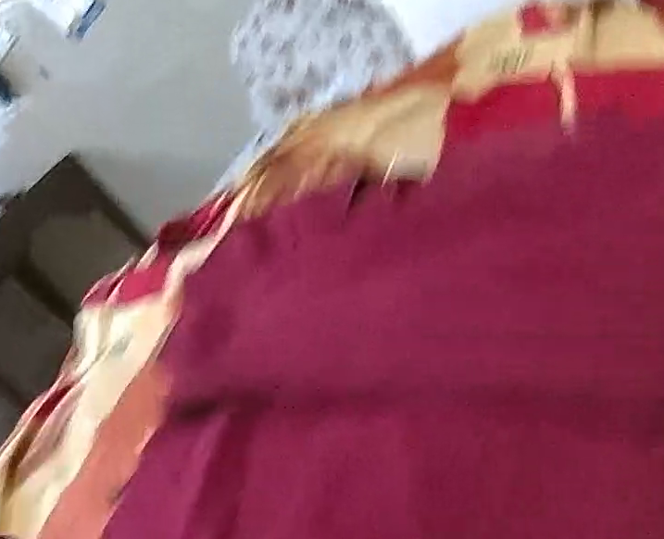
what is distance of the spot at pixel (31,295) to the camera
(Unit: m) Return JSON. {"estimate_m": 2.47}
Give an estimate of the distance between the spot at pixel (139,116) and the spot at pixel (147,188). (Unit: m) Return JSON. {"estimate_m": 0.30}
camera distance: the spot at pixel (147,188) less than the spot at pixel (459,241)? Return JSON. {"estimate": false}
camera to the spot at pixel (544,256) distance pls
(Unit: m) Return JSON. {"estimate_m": 0.26}
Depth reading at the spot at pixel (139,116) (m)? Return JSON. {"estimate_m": 1.75}
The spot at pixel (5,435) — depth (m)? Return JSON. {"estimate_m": 2.08}
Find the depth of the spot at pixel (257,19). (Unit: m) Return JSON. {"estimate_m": 1.12}
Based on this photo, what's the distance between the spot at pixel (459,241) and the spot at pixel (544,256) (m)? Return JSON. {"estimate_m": 0.05}
